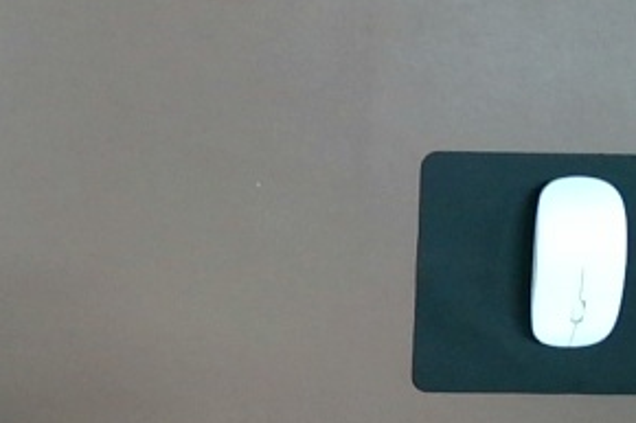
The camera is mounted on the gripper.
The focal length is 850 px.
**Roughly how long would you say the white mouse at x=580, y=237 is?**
Looks like 0.11 meters.

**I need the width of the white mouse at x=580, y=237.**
Best guess: 0.06 meters.

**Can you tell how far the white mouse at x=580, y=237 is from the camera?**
Somewhere near 0.55 meters.

